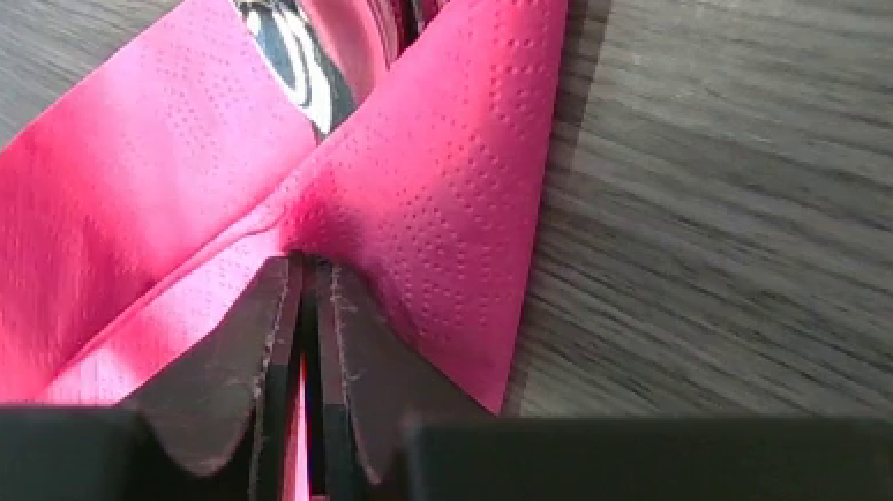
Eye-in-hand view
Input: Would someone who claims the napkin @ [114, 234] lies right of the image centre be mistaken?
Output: yes
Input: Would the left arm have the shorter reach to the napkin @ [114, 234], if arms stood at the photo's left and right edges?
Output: yes
